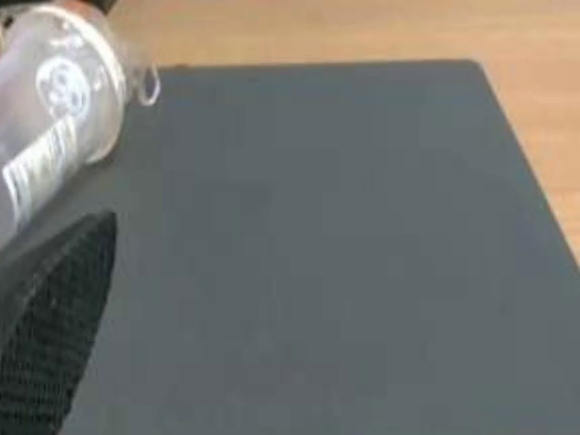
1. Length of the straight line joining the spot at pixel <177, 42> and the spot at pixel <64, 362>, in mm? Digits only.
601
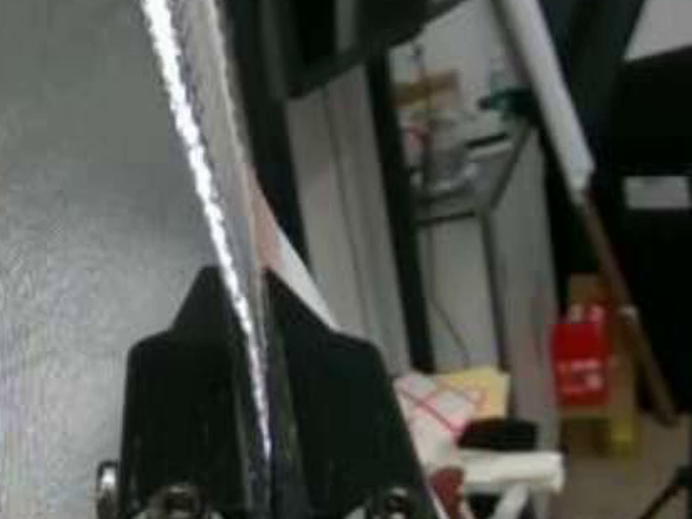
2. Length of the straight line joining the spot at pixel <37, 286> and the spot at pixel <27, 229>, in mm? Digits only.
9
